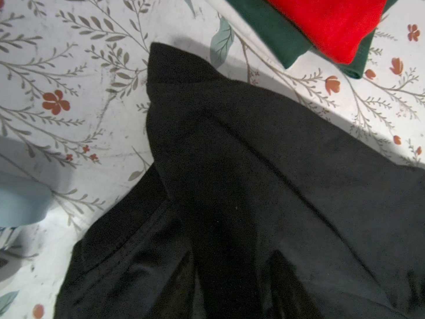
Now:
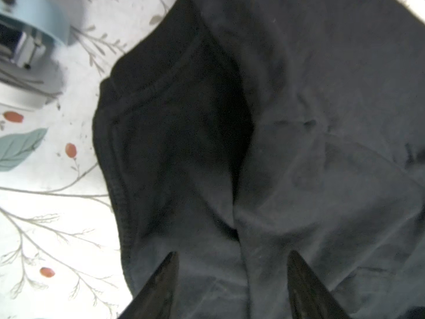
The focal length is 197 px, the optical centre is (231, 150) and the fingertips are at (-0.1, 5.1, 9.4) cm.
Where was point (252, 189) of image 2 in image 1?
out of view
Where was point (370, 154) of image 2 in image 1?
[361, 302]
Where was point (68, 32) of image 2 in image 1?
[50, 199]
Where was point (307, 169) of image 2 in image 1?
out of view
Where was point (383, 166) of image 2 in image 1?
[380, 313]
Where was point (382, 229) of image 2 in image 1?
out of view
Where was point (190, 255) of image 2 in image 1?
out of view
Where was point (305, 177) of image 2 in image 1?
out of view
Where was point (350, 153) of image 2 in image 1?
[338, 303]
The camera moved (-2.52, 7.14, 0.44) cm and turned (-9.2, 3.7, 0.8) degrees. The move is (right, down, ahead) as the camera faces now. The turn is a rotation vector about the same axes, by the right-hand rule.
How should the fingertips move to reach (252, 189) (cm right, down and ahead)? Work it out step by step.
In image 1: out of view, so can't triangulate
Estimated depth ≈ 13.1 cm
Right of the camera ≈ 1.3 cm
Down from the camera ≈ 2.4 cm
Offset = (right, down, depth) - fingertips = (1.3, 2.4, 13.1) - (-0.1, 5.1, 9.4) = (1.4, -2.7, 3.7) cm
If I closed now, would that point be between the fingertips? no
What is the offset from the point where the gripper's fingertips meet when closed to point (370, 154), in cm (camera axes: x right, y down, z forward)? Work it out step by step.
In image 1: (361, 302)
Lens distortion: small
With the camera's turn undone = (361, 302) rotated by (9.2, -3.7, -0.8) degrees = (334, 251)
Disparity in y = 251 - 154 = 97 px
Pixels from centre = 251 - 150 = 101 px
Depth = (focal length · move down - pixels from centre · move ahead) / disparity = (197 · 7.14 - 101 · 0.44) / 97 = (1406.58 - 44.44) / 97 = 1362.14 / 97 = 14.0 cm
Right of the camera = (x - centre x) · depth / focal length = (370 - 231) · 14.0 / 197 = 9.9 cm
Down from the camera = (y - centre y) · depth / focal length = (154 - 150) · 14.0 / 197 = 0.3 cm
Offset = (right, down, depth) - fingertips = (9.9, 0.3, 14.0) - (-0.1, 5.1, 9.4) = (10.0, -4.8, 4.6) cm
If I closed now, would that point be between the fingertips? no
